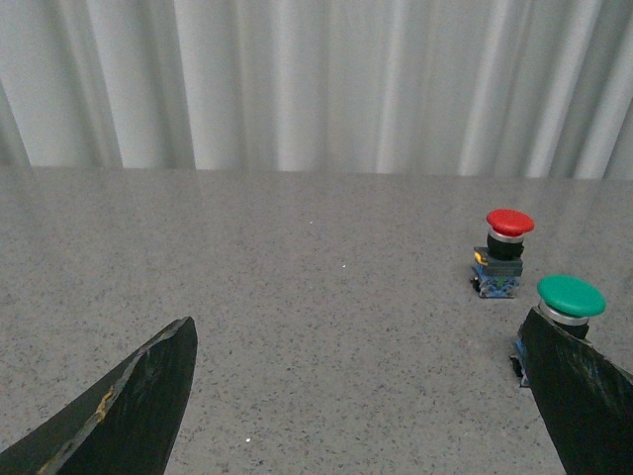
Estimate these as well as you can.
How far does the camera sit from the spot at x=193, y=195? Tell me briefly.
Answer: 57.2 centimetres, roughly.
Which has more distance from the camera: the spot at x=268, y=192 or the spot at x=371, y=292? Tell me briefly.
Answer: The spot at x=268, y=192, by depth.
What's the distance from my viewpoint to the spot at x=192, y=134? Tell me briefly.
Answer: The depth is 64.7 centimetres.
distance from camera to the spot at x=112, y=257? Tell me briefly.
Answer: It's about 42.0 centimetres away.
